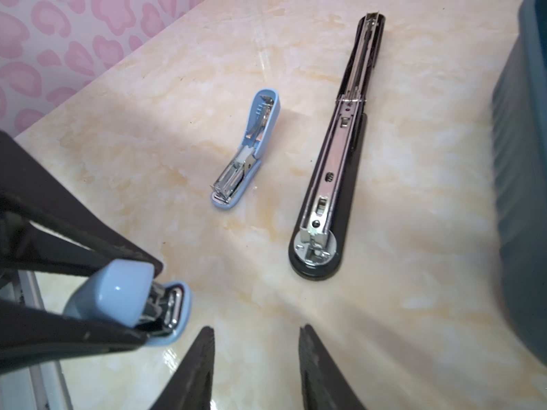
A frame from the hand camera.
Q: Which side of the held stapler at (119, 288), left or right from the camera's view, is farther from the long black stapler at (333, 160) for a hand to reach in?
A: Left
Q: Starting at the long black stapler at (333, 160) and applying the offset to the held stapler at (119, 288) twice, on which side of the held stapler at (119, 288) do you land, right or left?
A: Left
